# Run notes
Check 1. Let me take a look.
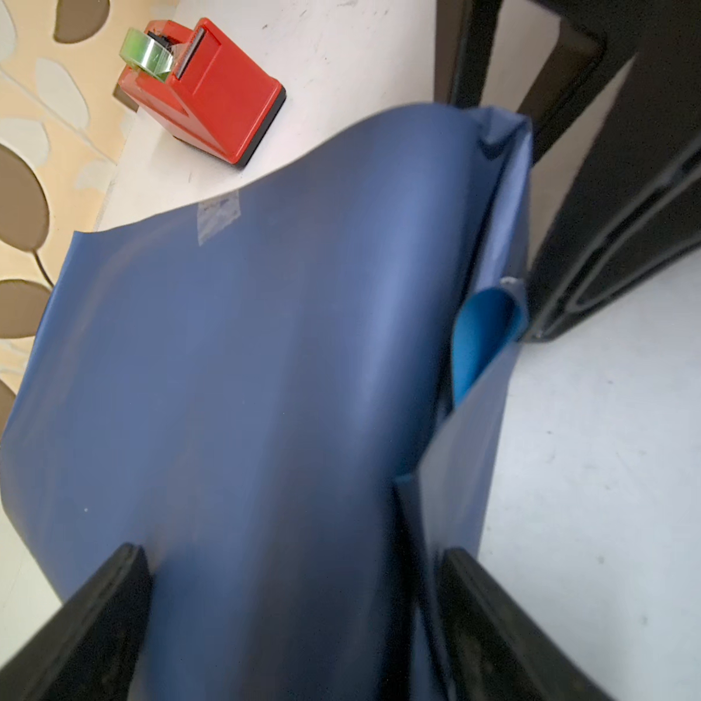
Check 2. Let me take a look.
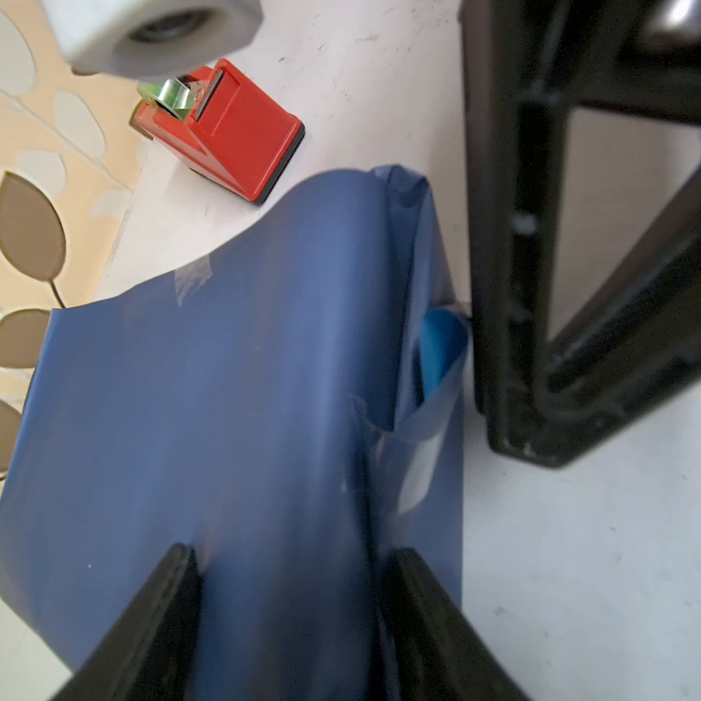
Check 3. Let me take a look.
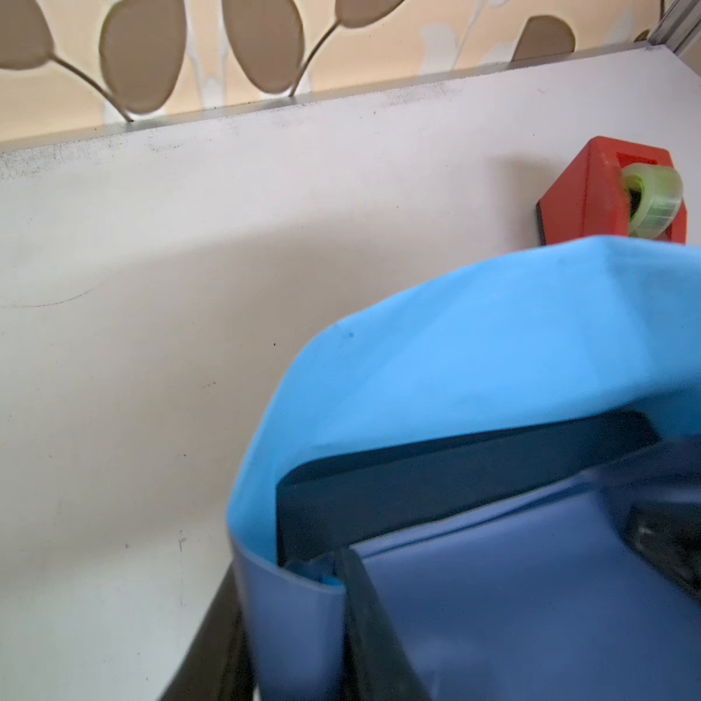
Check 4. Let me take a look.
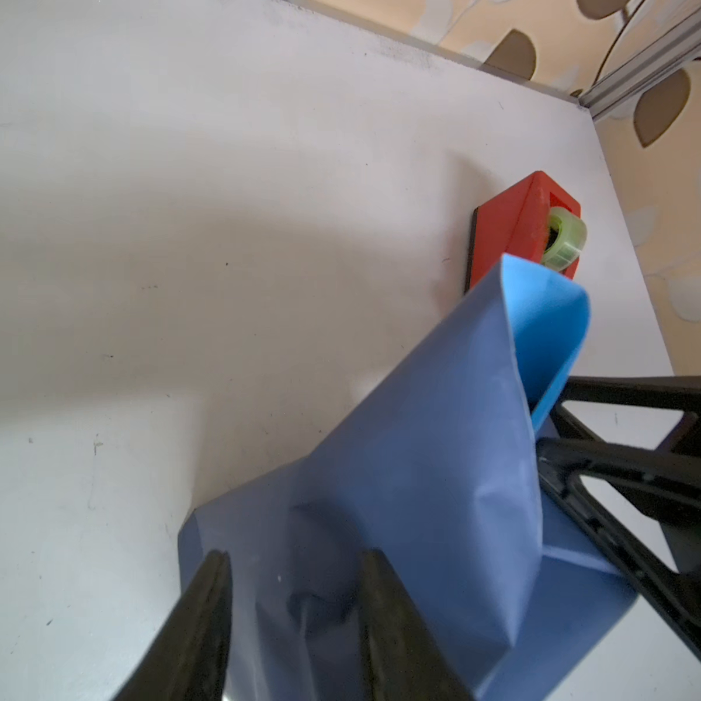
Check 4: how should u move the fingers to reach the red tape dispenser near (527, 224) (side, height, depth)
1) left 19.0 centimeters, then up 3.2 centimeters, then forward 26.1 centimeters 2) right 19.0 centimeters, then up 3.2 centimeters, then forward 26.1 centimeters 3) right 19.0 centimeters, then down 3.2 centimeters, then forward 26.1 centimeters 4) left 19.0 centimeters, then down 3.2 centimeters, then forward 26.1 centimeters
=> 2
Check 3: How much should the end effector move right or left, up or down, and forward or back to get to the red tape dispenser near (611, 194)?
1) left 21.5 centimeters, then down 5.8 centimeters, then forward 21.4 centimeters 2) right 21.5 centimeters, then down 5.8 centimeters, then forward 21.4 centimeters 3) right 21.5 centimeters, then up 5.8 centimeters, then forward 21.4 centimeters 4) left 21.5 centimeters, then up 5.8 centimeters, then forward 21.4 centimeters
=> 3
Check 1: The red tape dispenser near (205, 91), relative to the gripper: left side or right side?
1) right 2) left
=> 2
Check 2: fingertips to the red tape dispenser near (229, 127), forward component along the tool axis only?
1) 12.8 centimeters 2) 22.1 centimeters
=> 2
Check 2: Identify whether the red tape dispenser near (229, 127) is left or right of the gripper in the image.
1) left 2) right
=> 1
